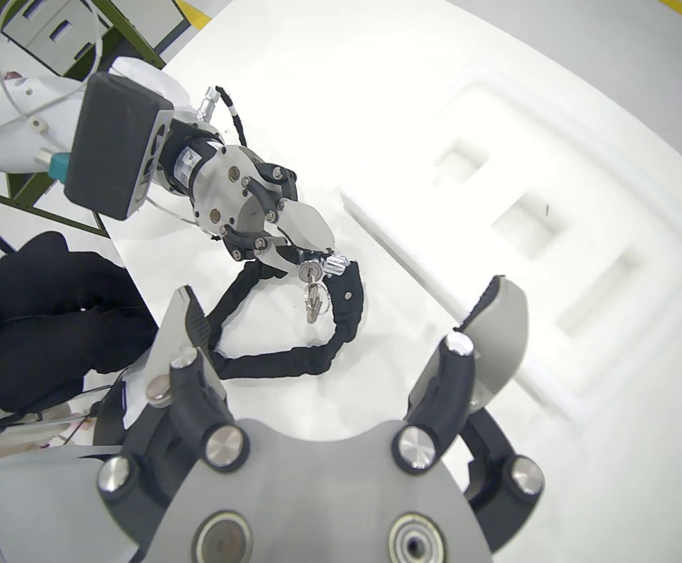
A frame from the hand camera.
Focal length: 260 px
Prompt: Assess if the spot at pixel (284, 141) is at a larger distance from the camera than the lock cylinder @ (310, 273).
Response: yes

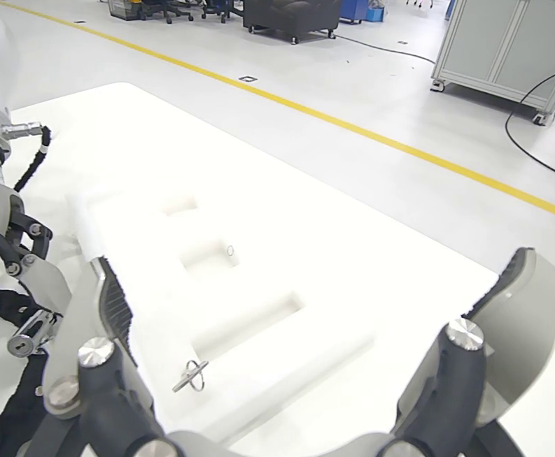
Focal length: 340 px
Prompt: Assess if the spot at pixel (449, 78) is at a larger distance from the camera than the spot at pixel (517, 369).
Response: yes

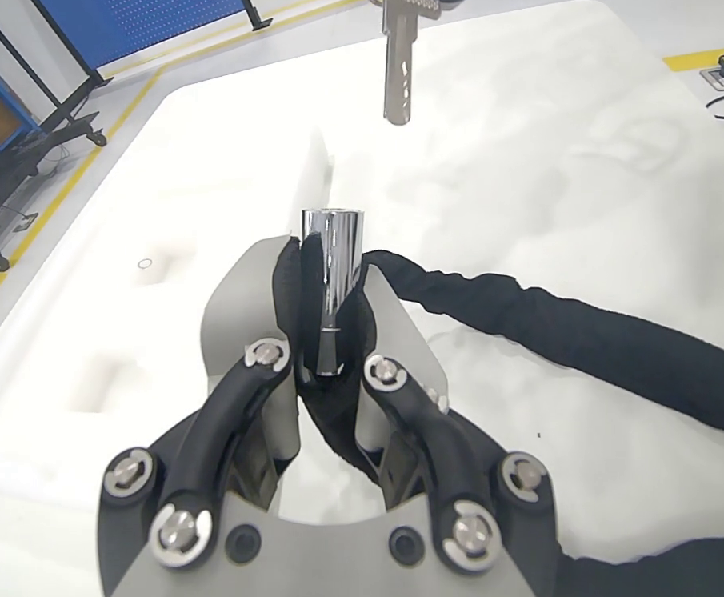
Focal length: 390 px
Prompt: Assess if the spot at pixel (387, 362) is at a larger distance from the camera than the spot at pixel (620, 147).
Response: no

